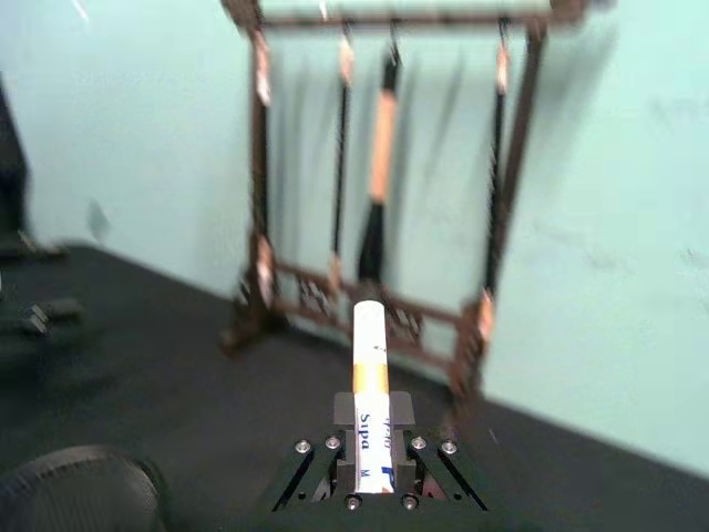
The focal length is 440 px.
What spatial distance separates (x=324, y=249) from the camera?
502 mm

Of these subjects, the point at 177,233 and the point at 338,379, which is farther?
the point at 177,233

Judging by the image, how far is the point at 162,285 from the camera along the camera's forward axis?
0.640 m

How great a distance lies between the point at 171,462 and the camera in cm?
34.0

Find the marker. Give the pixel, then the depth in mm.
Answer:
(370, 361), 167 mm

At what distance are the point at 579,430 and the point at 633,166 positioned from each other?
0.236 metres

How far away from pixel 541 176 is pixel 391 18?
0.564 feet

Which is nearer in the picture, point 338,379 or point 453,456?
point 453,456

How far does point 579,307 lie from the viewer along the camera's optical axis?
0.370 metres

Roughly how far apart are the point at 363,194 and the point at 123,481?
0.322 m

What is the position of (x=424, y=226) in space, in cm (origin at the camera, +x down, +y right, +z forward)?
(-3.9, 7.1, 42.6)

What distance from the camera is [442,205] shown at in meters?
0.410

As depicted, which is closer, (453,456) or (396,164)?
(453,456)

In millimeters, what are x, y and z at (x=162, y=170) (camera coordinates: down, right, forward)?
(-139, -274, 627)

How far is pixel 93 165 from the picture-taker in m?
0.716

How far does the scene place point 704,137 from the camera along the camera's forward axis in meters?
0.297

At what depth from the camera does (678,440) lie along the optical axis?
0.355 m

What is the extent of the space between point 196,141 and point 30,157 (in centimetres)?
47.6
